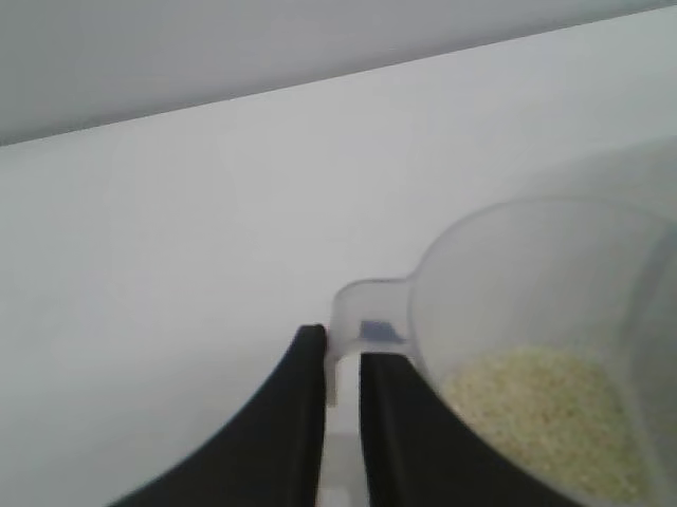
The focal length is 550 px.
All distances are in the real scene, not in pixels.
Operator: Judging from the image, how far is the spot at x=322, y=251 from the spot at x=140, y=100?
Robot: They're about 194 millimetres apart.
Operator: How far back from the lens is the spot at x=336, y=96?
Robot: The depth is 347 millimetres.
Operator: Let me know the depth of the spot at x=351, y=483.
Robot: It's 161 millimetres away.
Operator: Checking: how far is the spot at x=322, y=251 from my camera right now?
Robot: Approximately 238 millimetres.
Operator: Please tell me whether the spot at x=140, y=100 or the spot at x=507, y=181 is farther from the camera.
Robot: Farther: the spot at x=140, y=100
